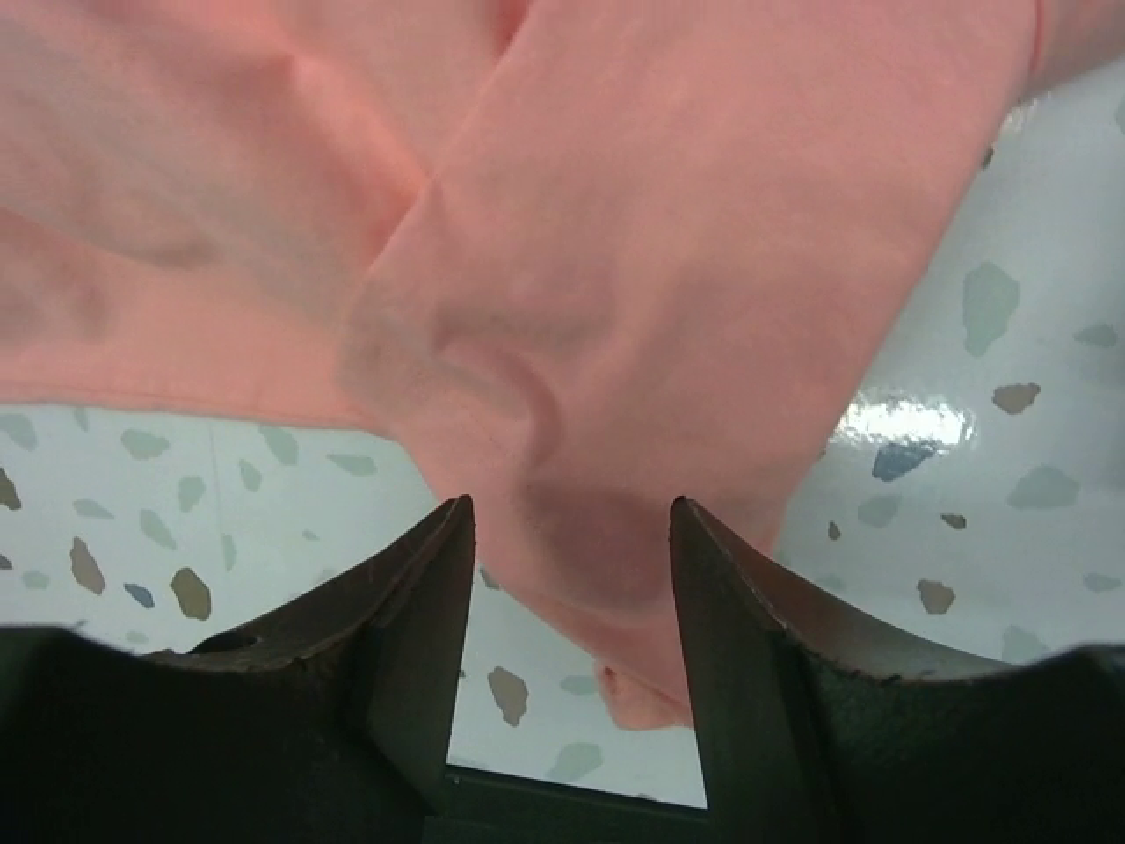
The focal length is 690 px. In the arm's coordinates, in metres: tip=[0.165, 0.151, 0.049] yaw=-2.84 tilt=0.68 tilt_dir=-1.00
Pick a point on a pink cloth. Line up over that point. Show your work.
Pink cloth: pixel (595, 254)
Going straight down, the gripper lands at: (583, 496)
Gap right in the image ≈ 0.003 m
Gap up in the image ≈ 0.054 m
Image right, in the arm's axes = (cos(yaw), sin(yaw)) = (cos(-2.84), sin(-2.84)) = (-0.955, -0.297)
Image up, in the arm's axes = (-sin(yaw), cos(yaw)) = (0.297, -0.955)
Move = gap right · image right + gap up · image up = 0.003 · (-0.955, -0.297) + 0.054 · (0.297, -0.955) = (0.013, -0.052) m
Goal = tip + move = (0.165, 0.151) + (0.013, -0.052) = (0.178, 0.099) m
Distance to move = √(0.013² + (-0.052)²) = 0.054 m
Lined up to begin with (within 0.02 m)? 0.054 ≥ 0.02, so no
